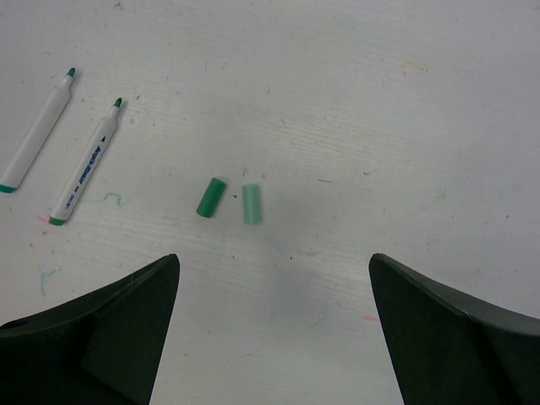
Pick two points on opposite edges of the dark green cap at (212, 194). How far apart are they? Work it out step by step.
Real span ≈ 3.1 cm
Edges: (202, 216), (220, 179)
Span in the image = √((220 - 202)² + (216 - 179)²) = 41 px
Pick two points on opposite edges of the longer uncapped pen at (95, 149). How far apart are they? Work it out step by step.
Real span ≈ 11.0 cm
Edges: (55, 224), (122, 99)
Span in the image = √((122 - 55)² + (224 - 99)²) = 142 px
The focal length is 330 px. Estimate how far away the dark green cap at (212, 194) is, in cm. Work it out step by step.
Depth = focal length × real span / span in the image = 330 × 3.1 / 41 = 25.0 cm
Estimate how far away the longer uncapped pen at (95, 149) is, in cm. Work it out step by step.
Depth = focal length × real span / span in the image = 330 × 11.0 / 142 = 25.6 cm
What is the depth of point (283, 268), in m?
0.266
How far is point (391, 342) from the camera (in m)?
0.122
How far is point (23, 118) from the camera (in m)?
0.259
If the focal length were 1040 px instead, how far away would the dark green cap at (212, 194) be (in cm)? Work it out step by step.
Depth = focal length × real span / span in the image = 1040 × 3.1 / 41 = 78.6 cm
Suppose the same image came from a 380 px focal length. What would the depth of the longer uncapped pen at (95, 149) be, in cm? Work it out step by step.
Depth = focal length × real span / span in the image = 380 × 11.0 / 142 = 29.4 cm
